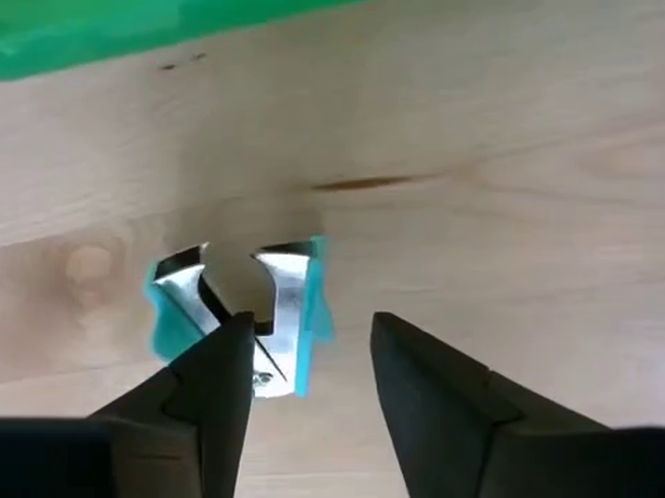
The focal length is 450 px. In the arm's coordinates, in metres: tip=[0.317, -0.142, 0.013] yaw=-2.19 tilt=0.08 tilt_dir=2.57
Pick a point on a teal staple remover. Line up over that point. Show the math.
Teal staple remover: pixel (287, 311)
Spot straight below the gripper: (307, 302)
Offset right in the picture: about -0.005 m
Offset up in the picture: about -0.001 m
Picture right, in the arm's axes = (cos(yaw), sin(yaw)) = (cos(-2.19), sin(-2.19)) = (-0.580, -0.814)
Picture up, in the arm's axes = (-sin(yaw), cos(yaw)) = (0.814, -0.580)
Move = offset right * picture right + offset up * picture up = -0.005 * (-0.580, -0.814) + (-0.001) * (0.814, -0.580) = (0.002, 0.005) m
New position = tip + move = (0.317, -0.142) + (0.002, 0.005) = (0.319, -0.137) m
Distance to move = sqrt(0.002^2 + 0.005^2) = 0.005 m
Lined up before the move (within 0.02 m)? 0.005 < 0.02, so yes
